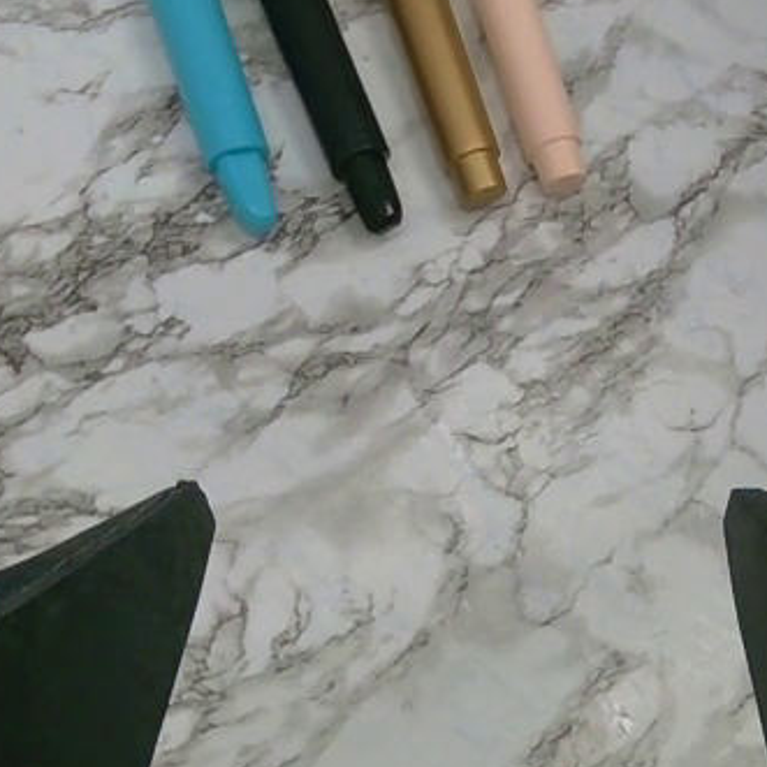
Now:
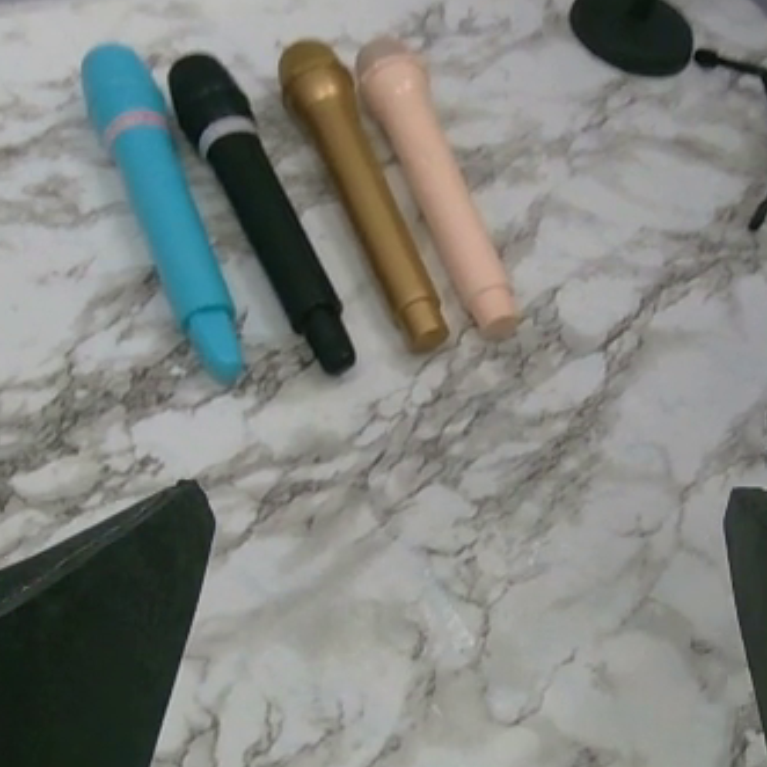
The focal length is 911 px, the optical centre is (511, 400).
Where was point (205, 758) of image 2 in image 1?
[233, 645]
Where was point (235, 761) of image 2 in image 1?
[263, 649]
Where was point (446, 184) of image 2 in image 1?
[514, 2]
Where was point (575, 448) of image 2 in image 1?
[633, 329]
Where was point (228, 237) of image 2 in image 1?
[261, 54]
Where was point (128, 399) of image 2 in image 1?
[150, 249]
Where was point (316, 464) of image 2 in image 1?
[354, 334]
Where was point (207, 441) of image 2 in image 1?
[236, 302]
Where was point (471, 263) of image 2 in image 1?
[537, 107]
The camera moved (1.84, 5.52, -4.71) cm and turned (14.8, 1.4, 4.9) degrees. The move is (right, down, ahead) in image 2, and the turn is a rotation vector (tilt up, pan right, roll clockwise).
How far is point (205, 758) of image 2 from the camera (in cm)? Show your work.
Match in image 1: (233, 645)
Lens distortion: small
With the camera's turn undone = (233, 645) rotated by (-14.8, -1.4, -4.9) degrees = (210, 954)
Parallax in y = 954 − 758 = 196 px
Pixels from centre = 954 − 400 = 554 px
Depth = (focal length × move down − pixels from centre × move ahead) ÷ parallax = (911 × 5.52 − 554 × (-4.71)) ÷ 196 = (5028.72 − (-2609.34)) ÷ 196 = 7638.06 ÷ 196 = 39.0 cm
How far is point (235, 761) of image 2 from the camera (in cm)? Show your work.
Match in image 1: (263, 649)
Lens distortion: small
With the camera's turn undone = (263, 649) rotated by (-14.8, -1.4, -4.9) degrees = (244, 956)
Parallax in y = 956 − 761 = 195 px
Pixels from centre = 956 − 400 = 556 px
Depth = (focal length × move down − pixels from centre × move ahead) ÷ parallax = (911 × 5.52 − 556 × (-4.71)) ÷ 195 = (5028.72 − (-2618.76)) ÷ 195 = 7647.48 ÷ 195 = 39.2 cm
